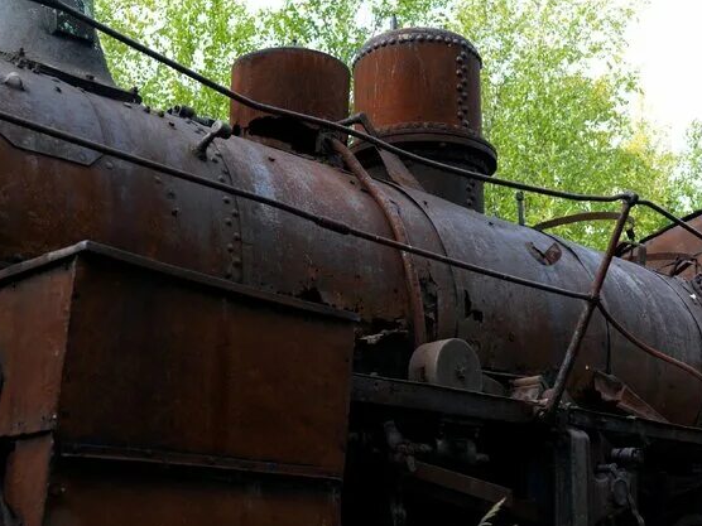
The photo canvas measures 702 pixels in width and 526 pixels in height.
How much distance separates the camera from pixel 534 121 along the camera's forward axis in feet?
66.2

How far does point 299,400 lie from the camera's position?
354 cm

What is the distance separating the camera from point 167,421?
315 cm

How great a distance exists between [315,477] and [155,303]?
0.78 m

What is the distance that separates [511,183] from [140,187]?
4.94ft

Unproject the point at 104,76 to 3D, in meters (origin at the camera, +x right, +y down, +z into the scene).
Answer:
(-0.98, -0.74, 4.65)

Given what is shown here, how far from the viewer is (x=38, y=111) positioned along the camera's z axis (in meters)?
3.87

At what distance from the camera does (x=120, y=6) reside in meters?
18.8

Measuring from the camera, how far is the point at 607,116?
21228 mm

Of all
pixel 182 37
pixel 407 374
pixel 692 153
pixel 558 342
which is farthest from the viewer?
pixel 692 153

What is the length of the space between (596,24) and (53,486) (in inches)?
796

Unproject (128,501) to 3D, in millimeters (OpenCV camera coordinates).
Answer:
(-586, 628, 3015)

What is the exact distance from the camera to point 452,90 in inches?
247

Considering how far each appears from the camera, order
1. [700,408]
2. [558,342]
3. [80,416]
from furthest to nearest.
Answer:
[700,408]
[558,342]
[80,416]

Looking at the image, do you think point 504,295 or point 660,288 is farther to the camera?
point 660,288

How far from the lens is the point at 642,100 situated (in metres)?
30.0

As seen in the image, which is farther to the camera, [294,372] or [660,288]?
[660,288]

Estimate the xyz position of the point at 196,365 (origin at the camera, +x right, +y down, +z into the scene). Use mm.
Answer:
(-437, 290, 3260)

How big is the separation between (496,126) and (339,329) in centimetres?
1682

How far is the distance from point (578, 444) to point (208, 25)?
531 inches

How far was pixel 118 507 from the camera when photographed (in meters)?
2.99

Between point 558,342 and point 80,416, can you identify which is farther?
point 558,342

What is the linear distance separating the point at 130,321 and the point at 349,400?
90 cm
